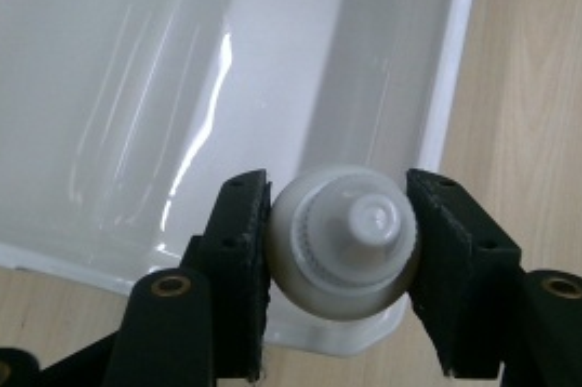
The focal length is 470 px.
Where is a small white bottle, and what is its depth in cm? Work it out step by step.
Location: (347, 247)
Edges: (344, 165), (344, 321)
Span in pixels = 321 - 165 = 156 px
True span ~ 2.9 cm
Depth = focal length * true span / span in pixels = 470 * 2.9 / 156 = 8.7 cm
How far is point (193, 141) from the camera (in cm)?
29.6
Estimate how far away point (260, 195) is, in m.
0.097
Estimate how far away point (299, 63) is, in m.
0.305
